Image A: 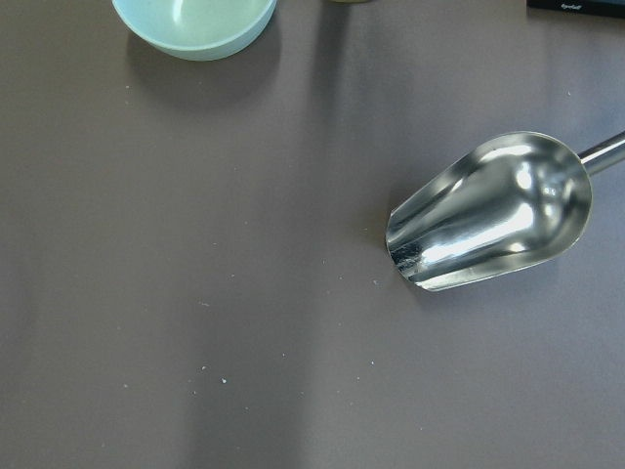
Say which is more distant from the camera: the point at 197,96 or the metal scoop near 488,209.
the point at 197,96
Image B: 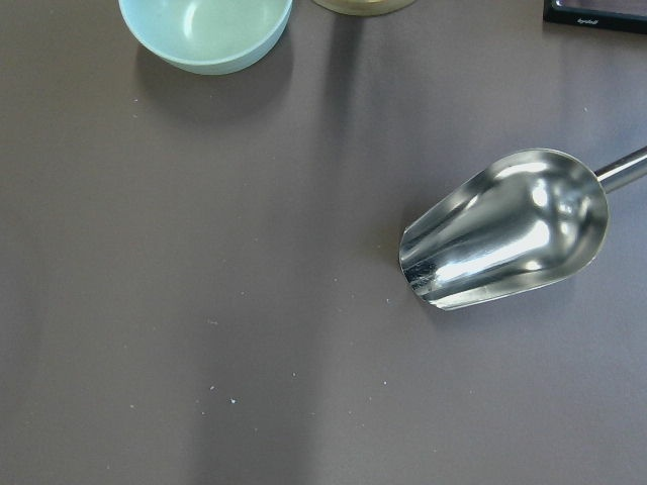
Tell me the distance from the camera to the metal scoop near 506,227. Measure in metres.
0.345 m
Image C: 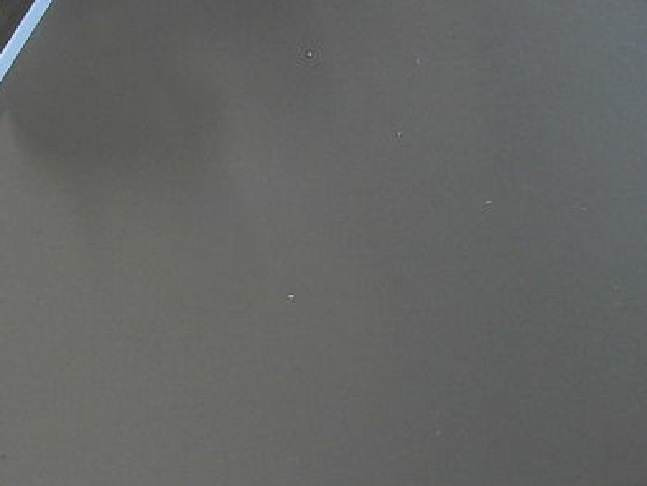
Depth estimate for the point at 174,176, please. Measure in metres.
0.412 m
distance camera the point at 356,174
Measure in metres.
0.417 m
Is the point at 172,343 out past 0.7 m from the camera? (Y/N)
N
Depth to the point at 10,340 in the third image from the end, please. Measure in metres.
0.370 m
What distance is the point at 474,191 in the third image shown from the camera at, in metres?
0.418 m
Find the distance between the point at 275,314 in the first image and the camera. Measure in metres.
0.362 m
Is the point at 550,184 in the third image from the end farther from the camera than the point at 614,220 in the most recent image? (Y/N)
N
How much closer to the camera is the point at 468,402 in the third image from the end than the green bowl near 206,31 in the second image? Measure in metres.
0.052 m
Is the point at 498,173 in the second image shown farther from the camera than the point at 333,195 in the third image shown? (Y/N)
N
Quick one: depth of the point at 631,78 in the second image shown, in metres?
0.383 m
